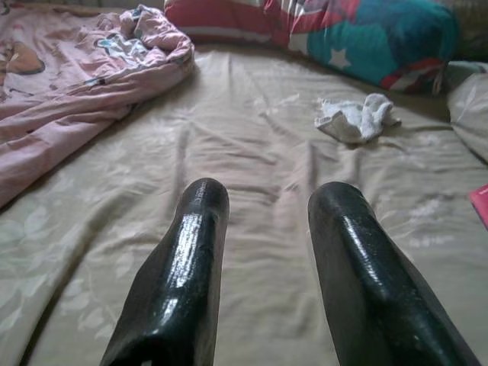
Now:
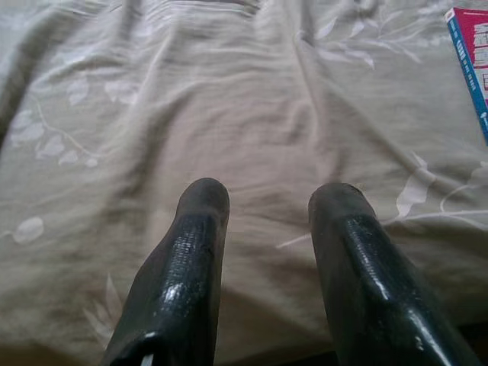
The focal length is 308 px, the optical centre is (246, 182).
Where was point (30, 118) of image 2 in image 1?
[82, 287]
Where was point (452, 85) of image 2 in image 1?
[442, 289]
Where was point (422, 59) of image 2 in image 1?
[414, 259]
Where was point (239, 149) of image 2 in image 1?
[252, 339]
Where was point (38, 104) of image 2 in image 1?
[91, 274]
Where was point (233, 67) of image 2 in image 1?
[253, 254]
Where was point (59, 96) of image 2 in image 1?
[109, 268]
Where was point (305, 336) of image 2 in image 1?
out of view
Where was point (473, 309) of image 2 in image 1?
out of view
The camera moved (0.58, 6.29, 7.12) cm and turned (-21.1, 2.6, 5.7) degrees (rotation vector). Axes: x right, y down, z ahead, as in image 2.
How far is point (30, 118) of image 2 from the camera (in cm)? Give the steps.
Same point in image 1: (82, 287)
Lens distortion: small
Corrected for the turn = (82, 287) rotated by (21.1, -2.6, -5.7) degrees = (80, 187)
Parallax in y = 187 - 118 = 69 px
Pixels from centre = 187 - 182 = 5 px
Depth = (focal length · move down - pixels from centre · move ahead) / parallax = (308 · 6.29 - 5 · 7.12) / 69 = (1937.32 - 35.6) / 69 = 1901.72 / 69 = 27.6 cm
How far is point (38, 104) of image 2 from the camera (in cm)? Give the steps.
Same point in image 1: (91, 274)
Lens distortion: small
Corrected for the turn = (91, 274) rotated by (21.1, -2.6, -5.7) degrees = (85, 174)
Parallax in y = 174 - 104 = 70 px
Pixels from centre = 174 - 182 = -8 px
Depth = (focal length · move down - pixels from centre · move ahead) / parallax = (308 · 6.29 - (-8) · 7.12) / 70 = (1937.32 - (-56.96)) / 70 = 1994.28 / 70 = 28.5 cm
